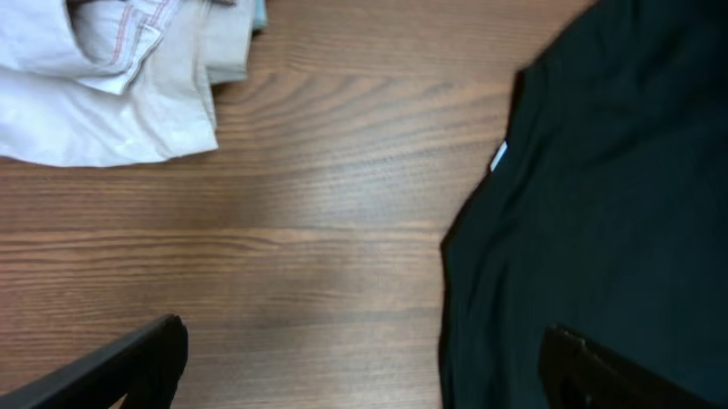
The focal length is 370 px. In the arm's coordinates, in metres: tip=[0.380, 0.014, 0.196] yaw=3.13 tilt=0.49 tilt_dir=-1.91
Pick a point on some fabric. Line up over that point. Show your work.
Fabric: pixel (585, 245)
Going straight down, the gripper lands at: (320, 247)
Gap right in the picture: about 0.237 m
Gap up in the picture: about 0.000 m
Picture right, in the arm's axes = (cos(yaw), sin(yaw)) = (cos(3.13), sin(3.13)) = (-1.000, 0.012)
Picture up, in the arm's axes = (-sin(yaw), cos(yaw)) = (-0.012, -1.000)
Move = gap right * picture right + gap up * picture up = 0.237 * (-1.000, 0.012) + 0.000 * (-0.012, -1.000) = (-0.237, 0.003) m
New position = tip + move = (0.380, 0.014) + (-0.237, 0.003) = (0.143, 0.017) m
Length of the move = sqrt((-0.237)^2 + 0.003^2) = 0.237 m
Lined up before moving (within 0.02 m)? 0.237 >= 0.02, so no
